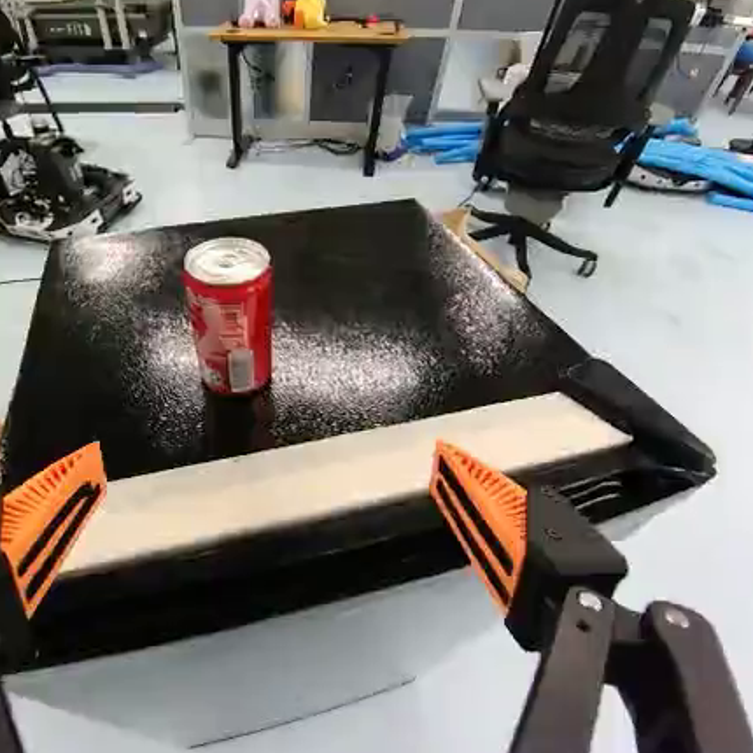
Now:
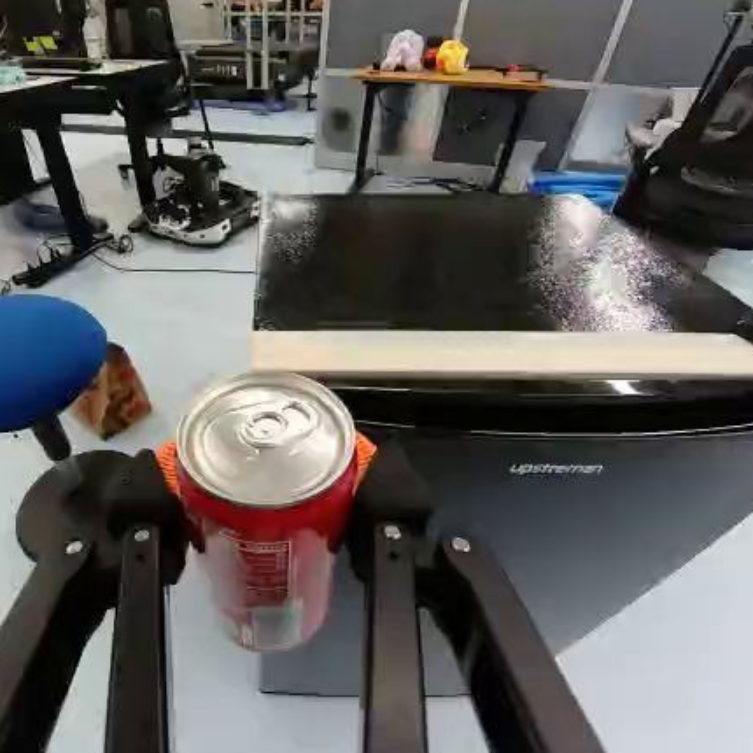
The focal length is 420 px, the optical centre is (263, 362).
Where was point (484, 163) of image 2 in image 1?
[357, 120]
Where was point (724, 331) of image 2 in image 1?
[549, 391]
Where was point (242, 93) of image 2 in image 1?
[101, 55]
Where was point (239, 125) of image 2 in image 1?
[102, 92]
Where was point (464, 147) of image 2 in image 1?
[337, 105]
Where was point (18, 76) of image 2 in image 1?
out of view
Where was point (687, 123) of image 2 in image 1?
[532, 74]
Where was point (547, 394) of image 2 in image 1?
[358, 537]
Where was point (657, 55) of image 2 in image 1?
out of view
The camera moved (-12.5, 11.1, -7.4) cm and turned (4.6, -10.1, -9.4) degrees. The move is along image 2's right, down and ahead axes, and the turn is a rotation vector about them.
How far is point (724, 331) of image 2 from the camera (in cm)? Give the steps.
Match in image 1: (549, 391)
Lens distortion: too large to triangulate
Estimated depth ≈ 34.8 cm
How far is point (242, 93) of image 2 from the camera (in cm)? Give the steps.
Match in image 1: (101, 55)
Lens distortion: small
With the camera's turn undone = (101, 55) rotated by (-4.6, 10.1, 9.4) degrees = (231, 100)
Shift in x = 231 − 242 = -11 px
Pixels from centre = 231 − 263 = -32 px
Depth = (focal length × move right − pixels from centre × move ahead) ÷ shift = (420 × (-12.5) − (-32) × (-7.4)) ÷ (-11) = (-5250 − 236.8) ÷ (-11) = -5486.8 ÷ (-11) = 498.8 cm
